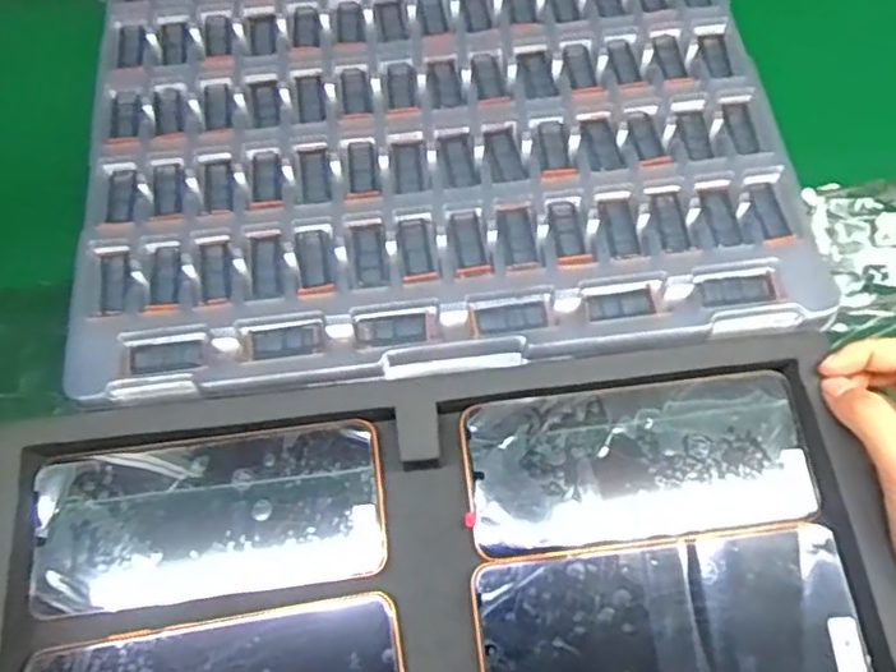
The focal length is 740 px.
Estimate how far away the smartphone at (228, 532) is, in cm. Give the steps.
Edges: (33, 541), (381, 496)
Physical size parallel to the image plane ≈ 17.4 cm
Size in the image = √((381 − 33)² + (541 − 496)²) = 351 px
Depth = focal length × physical size / size in the image = 740 × 17.4 / 351 = 36.7 cm
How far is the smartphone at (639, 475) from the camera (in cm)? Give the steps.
Edges: (466, 480), (801, 442)
Physical size parallel to the image plane ≈ 16.8 cm
Size in the image = √((801 − 466)² + (480 − 442)²) = 337 px
Depth = focal length × physical size / size in the image = 740 × 16.8 / 337 = 36.9 cm
